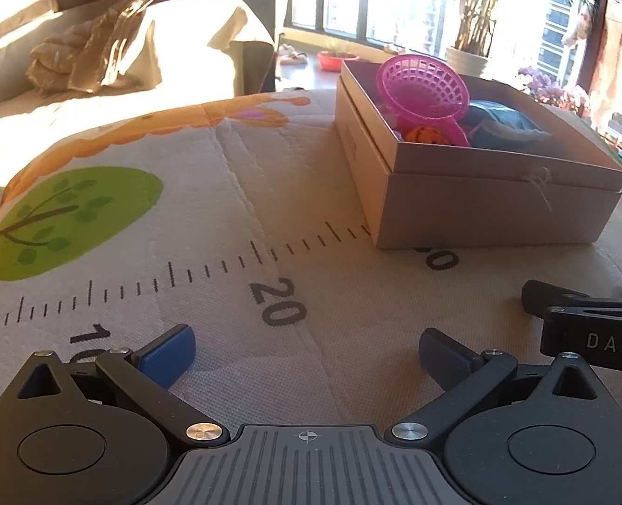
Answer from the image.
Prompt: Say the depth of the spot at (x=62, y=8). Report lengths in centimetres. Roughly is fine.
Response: About 82 cm.

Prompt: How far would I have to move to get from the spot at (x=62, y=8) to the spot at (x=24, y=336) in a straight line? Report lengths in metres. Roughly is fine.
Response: About 1.43 m.

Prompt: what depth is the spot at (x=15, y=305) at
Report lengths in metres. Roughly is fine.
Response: About 0.15 m.

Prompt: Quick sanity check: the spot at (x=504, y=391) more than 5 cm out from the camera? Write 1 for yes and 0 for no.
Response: 1

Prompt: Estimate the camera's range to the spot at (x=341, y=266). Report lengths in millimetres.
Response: About 193 mm.

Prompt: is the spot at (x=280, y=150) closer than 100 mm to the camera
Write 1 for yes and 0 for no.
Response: 0

